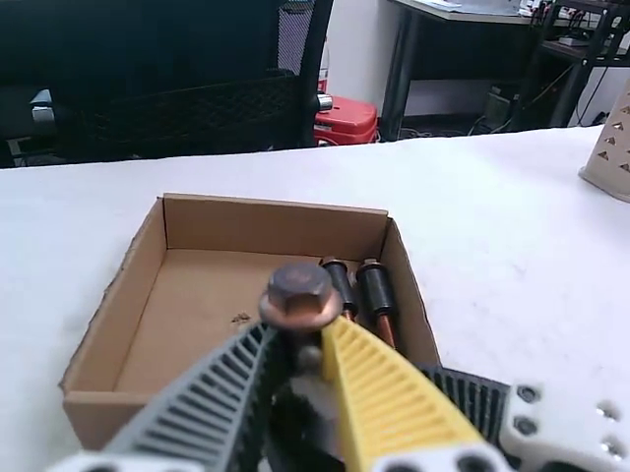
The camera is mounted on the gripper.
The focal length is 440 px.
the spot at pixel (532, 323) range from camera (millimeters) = 247
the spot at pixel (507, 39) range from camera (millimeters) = 1898
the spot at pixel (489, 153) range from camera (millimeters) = 423
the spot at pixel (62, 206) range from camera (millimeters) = 304
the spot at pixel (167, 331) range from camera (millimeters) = 236
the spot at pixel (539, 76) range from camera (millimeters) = 1681
